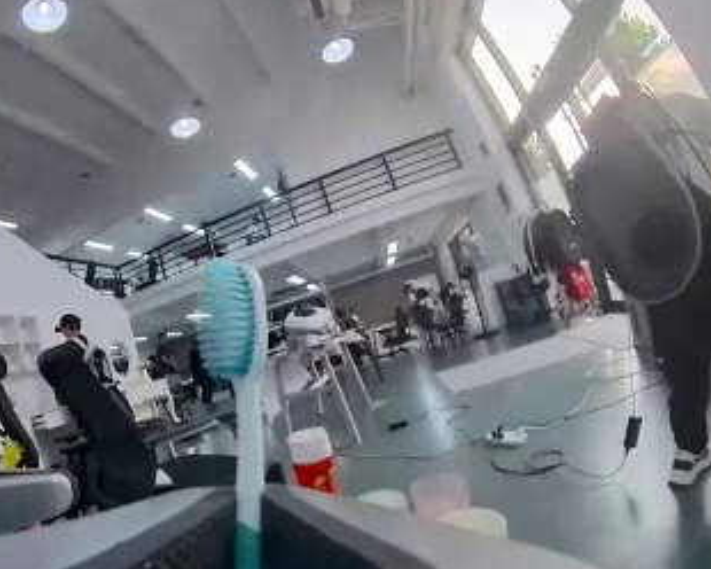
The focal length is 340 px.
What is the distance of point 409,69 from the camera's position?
5.88 metres

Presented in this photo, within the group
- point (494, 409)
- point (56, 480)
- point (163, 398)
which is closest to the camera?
point (56, 480)

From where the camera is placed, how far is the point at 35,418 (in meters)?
2.14

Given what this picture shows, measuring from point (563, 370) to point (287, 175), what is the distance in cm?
574.9

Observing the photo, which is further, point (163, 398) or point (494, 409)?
point (163, 398)

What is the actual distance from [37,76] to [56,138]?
1.34 meters

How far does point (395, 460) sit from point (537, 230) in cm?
354.2

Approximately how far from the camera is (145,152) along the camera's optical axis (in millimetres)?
5913

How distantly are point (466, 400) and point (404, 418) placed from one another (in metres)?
0.50

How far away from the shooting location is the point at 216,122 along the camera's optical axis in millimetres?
6049

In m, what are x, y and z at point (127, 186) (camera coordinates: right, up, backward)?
(-4.698, 2.221, -6.170)

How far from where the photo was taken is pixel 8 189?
4.69 m

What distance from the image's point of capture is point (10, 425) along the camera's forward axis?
819mm

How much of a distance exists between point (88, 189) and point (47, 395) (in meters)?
5.37

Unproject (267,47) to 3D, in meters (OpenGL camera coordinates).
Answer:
(-1.249, 4.039, -5.163)

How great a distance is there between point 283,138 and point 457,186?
3409mm

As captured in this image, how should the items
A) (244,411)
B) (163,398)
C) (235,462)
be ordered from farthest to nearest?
1. (163,398)
2. (235,462)
3. (244,411)

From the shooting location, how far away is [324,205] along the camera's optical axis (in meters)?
6.55

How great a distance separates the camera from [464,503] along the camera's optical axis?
0.42 metres

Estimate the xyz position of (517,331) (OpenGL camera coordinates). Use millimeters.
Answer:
(2383, -646, -5113)

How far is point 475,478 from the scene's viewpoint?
1.47m

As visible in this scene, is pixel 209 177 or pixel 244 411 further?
pixel 209 177

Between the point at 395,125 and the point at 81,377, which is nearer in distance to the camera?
the point at 81,377
